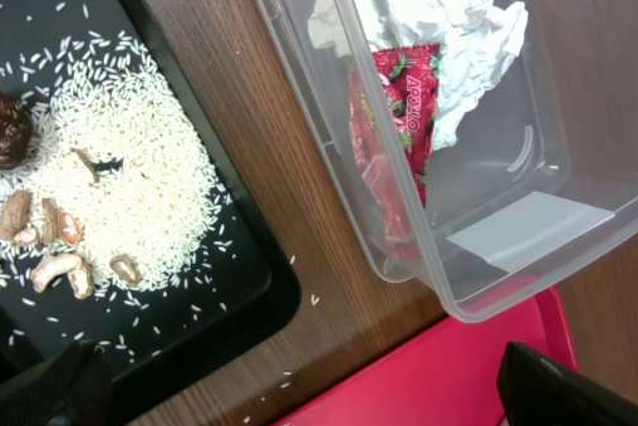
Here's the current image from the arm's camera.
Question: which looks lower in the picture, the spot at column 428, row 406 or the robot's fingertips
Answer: The spot at column 428, row 406.

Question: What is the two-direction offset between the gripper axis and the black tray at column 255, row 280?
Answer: Left 1.3 inches, down 3.5 inches.

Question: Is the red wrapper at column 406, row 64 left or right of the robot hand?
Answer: Right.

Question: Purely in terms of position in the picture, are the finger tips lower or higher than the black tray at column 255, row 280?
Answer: Lower.

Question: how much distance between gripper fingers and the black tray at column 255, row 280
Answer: 7.4 inches.

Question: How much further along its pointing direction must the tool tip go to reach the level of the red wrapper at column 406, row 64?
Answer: 7.8 inches.

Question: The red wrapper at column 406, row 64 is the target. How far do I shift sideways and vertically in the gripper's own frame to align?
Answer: Right 2.5 inches, up 1.9 inches.

